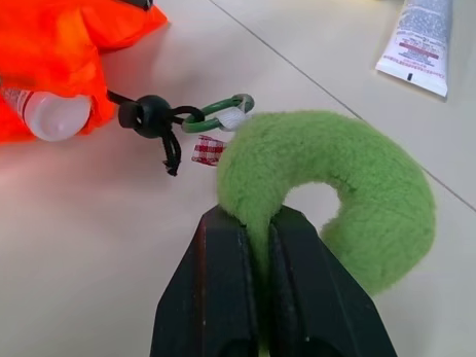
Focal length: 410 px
To put the white tube at the image centre by turning the camera, should the camera turn left or right?
Left.
If someone wrongly assumed the fuzzy green disc and the white tube were equally far from the camera, would they overestimate or underestimate how big the white tube is compared with the fuzzy green disc?
Underestimate.
Pulling the white tube to centre it in the picture: is the leading edge its right or left side?
Right.
Suppose the lens is sharp at the distance of the white tube. Is the fuzzy green disc blurry from being in front of the focus or behind the focus?
In front of the focus.
Which of the white tube or the fuzzy green disc would a wiper moving upward from the image's bottom border reach sooner?
The fuzzy green disc.
If this photo were rotated 360 degrees, which side would the fuzzy green disc be on, right or left?
Right.
